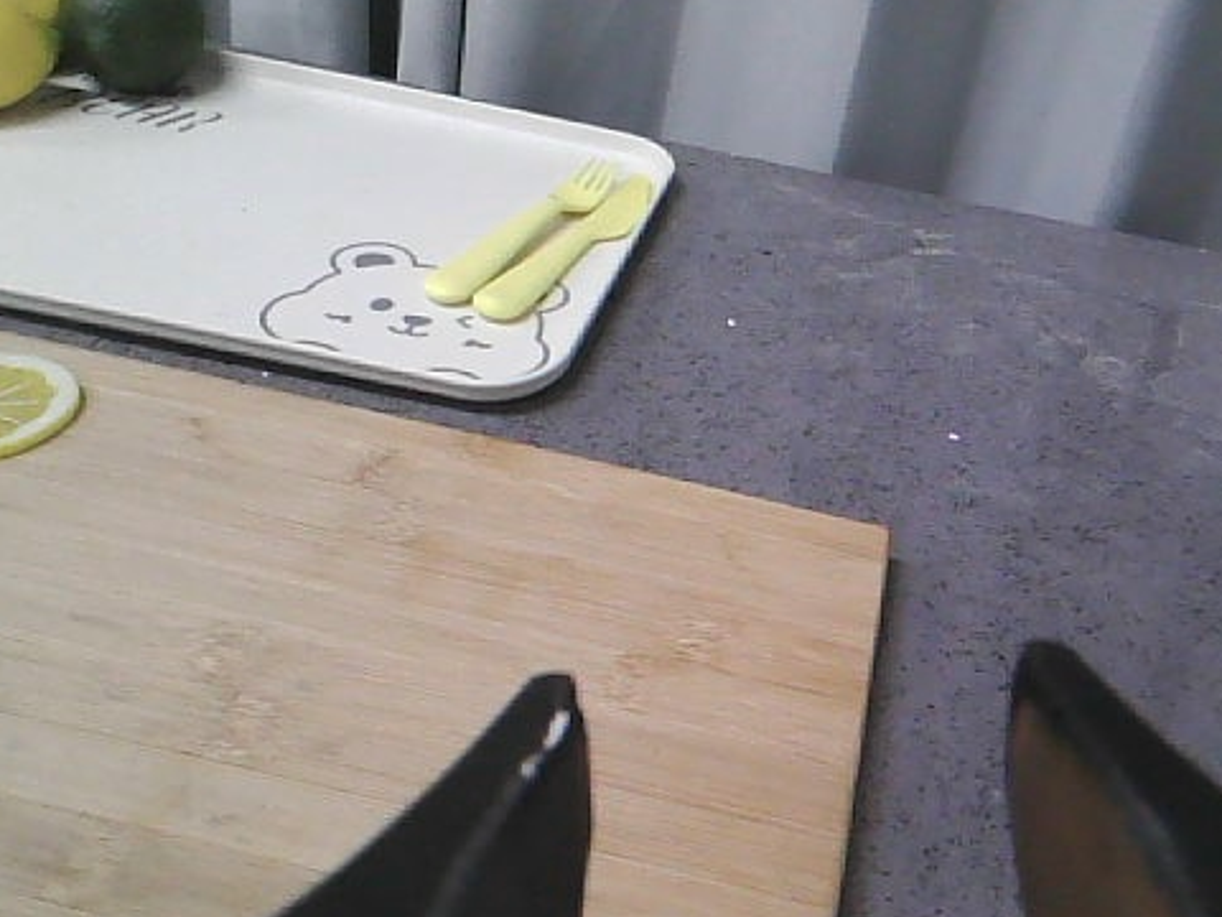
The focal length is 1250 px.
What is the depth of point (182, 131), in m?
0.63
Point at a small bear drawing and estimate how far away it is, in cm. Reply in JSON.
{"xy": [365, 309], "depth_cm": 52.3}
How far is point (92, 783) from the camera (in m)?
0.31
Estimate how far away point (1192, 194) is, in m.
0.74
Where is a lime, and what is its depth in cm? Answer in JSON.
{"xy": [133, 16], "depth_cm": 62.1}
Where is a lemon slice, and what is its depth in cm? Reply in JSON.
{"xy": [31, 398], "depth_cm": 41.6}
